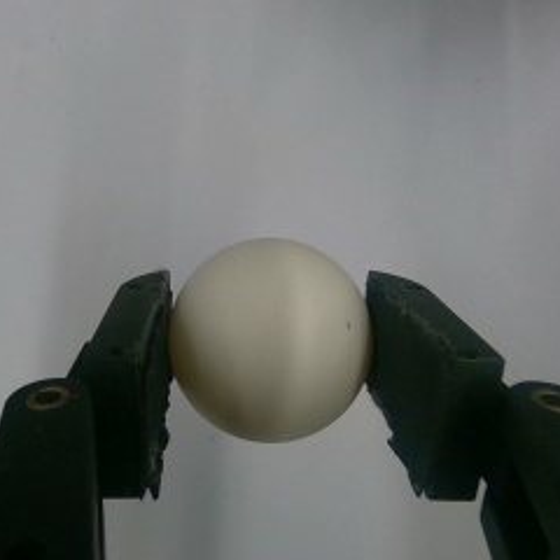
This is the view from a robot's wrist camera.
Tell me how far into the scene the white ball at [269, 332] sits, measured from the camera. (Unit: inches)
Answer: 3.1
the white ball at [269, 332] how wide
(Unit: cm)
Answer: 3.3
